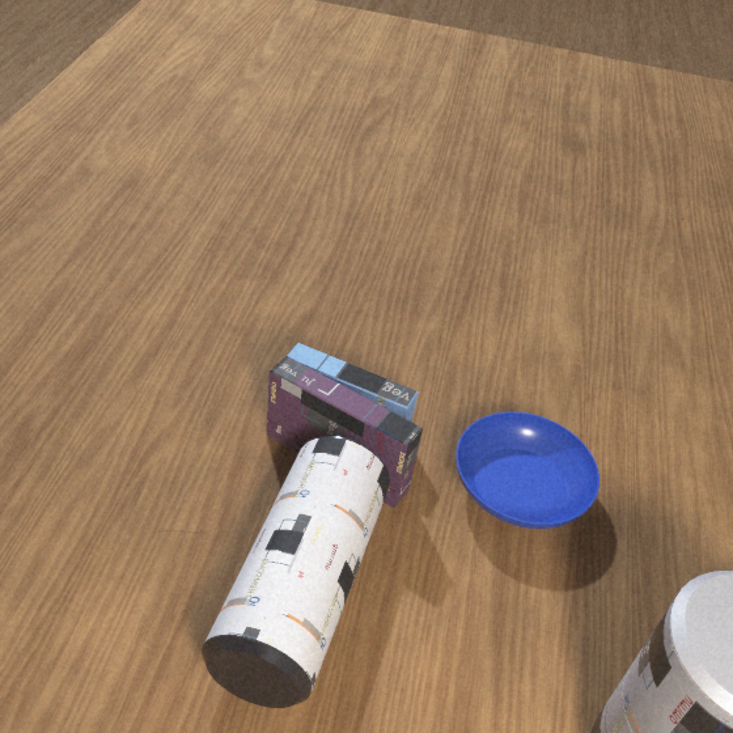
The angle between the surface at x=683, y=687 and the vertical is 0 degrees.
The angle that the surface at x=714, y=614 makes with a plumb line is 90 degrees.
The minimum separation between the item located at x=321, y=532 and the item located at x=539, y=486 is 4.4 centimeters.
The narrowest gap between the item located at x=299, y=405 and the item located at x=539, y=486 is 2.5 centimeters.
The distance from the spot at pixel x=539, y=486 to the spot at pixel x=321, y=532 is 15.8 centimeters.
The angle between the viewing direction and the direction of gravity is 47 degrees.
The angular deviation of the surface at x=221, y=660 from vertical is 0 degrees.
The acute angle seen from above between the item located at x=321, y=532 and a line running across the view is 73 degrees.
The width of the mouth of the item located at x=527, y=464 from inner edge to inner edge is 8.2 centimeters.
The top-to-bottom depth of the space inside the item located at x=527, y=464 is 1.8 centimeters.
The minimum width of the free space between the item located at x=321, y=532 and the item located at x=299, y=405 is 0.4 centimeters.
